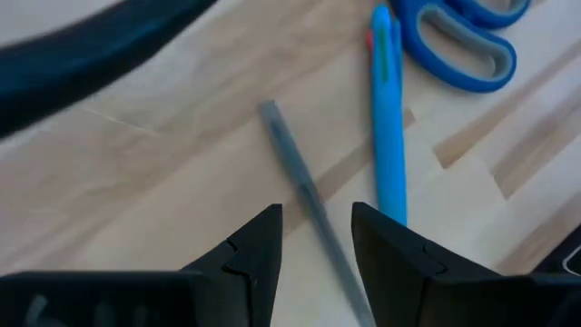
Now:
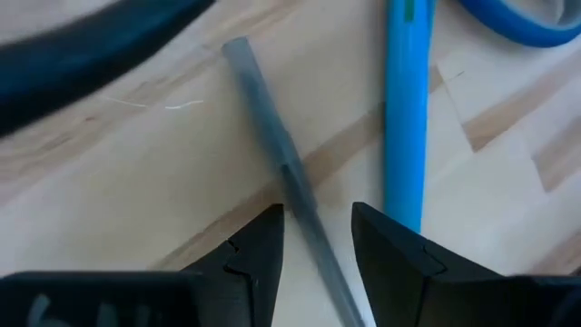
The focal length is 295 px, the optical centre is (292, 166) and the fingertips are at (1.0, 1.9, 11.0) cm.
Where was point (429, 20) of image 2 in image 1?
[400, 79]
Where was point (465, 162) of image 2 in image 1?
[437, 177]
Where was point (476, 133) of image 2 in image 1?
[444, 154]
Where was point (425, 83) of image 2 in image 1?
[400, 122]
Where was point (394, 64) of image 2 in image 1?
[378, 109]
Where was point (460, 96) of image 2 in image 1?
[429, 129]
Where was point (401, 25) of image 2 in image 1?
[381, 84]
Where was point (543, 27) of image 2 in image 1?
[480, 80]
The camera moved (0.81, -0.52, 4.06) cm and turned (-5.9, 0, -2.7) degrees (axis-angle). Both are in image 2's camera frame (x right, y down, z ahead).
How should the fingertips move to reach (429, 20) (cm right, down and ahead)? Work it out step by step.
Same point in image 1: (400, 79)
Lens distortion: small
With the camera's turn undone = (400, 79) rotated by (5.9, 0, 2.7) degrees = (409, 50)
Parallax in y = 50 - 20 = 30 px
Pixels from centre = 50 - 166 = -116 px
Depth = (focal length * move down - pixels from centre * move ahead) / parallax = (295 * (-0.52) - (-116) * 4.06) / 30 = (-153.4 - (-470.96)) / 30 = 317.56 / 30 = 10.6 cm
Right of the camera = (x - centre x) * depth / focal length = (429 - 292) * 10.6 / 295 = 4.9 cm
Down from the camera = (y - centre y) * depth / focal length = (20 - 166) * 10.6 / 295 = -5.2 cm
From the fingertips = (right, down, depth) - fingertips = (4.9, -5.2, 10.6) - (1.0, 1.9, 11.0) = (3.9, -7.1, -0.4) cm
Would closing now pinch that exact spot? no
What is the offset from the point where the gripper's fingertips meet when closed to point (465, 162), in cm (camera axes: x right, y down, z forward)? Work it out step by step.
Same point in image 1: (437, 177)
Lens distortion: small
With the camera's turn undone = (437, 177) rotated by (5.9, 0, 2.7) degrees = (437, 153)
Parallax in x = 437 - 465 = -28 px
Pixels from centre = 437 - 292 = 145 px
Depth = (focal length * move right - pixels from centre * move ahead) / parallax = (295 * 0.81 - 145 * 4.06) / (-28) = (238.95 - 588.7) / (-28) = -349.75 / (-28) = 12.5 cm
Right of the camera = (x - centre x) * depth / focal length = (465 - 292) * 12.5 / 295 = 7.3 cm
Down from the camera = (y - centre y) * depth / focal length = (162 - 166) * 12.5 / 295 = -0.2 cm
From the fingertips = (right, down, depth) - fingertips = (7.3, -0.2, 12.5) - (1.0, 1.9, 11.0) = (6.3, -2.1, 1.5) cm
Would closing now pinch that exact spot? no
